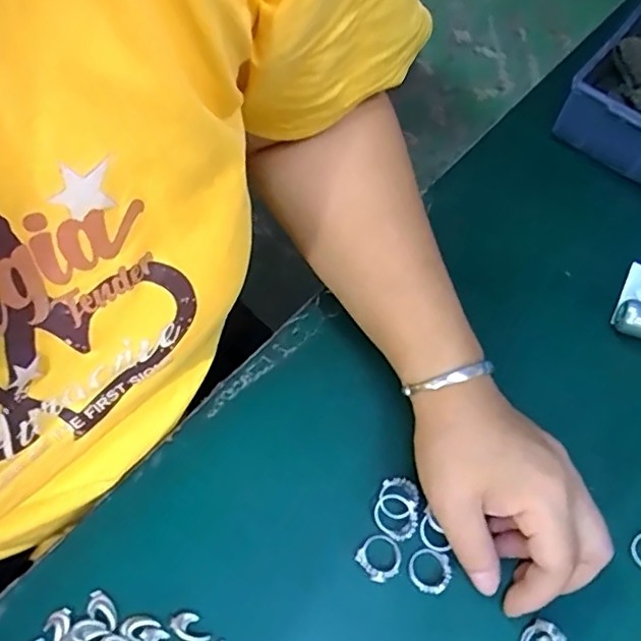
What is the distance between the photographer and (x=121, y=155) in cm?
19.6

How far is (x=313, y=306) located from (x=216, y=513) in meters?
0.142

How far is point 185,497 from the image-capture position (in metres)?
0.328

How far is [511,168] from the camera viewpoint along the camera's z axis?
55.0cm

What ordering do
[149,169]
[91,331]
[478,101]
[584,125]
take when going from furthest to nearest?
[478,101] > [584,125] > [91,331] > [149,169]

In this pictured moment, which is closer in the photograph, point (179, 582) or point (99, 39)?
point (99, 39)

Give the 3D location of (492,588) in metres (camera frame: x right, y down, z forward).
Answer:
(0.089, 0.139, 0.304)

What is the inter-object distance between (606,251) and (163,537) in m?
0.421

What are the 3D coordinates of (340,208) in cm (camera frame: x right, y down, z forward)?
(1.1, -6.2, 32.4)

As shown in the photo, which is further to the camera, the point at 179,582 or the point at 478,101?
the point at 478,101

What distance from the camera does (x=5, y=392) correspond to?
0.218 m

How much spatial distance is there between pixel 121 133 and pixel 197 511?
21.3 centimetres

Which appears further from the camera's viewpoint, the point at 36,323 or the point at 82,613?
the point at 82,613

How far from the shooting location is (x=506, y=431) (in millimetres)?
297

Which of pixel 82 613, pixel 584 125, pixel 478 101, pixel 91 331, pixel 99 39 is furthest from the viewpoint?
pixel 478 101

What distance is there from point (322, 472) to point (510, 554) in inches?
4.33

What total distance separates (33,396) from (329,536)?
0.567 feet

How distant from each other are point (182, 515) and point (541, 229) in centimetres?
40.9

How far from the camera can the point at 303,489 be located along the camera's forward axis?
33.4cm

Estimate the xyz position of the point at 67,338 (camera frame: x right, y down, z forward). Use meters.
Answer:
(-0.098, 0.007, 0.228)

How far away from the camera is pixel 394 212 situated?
12.73 inches

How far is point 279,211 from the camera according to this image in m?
0.348

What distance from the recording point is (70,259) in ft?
0.688
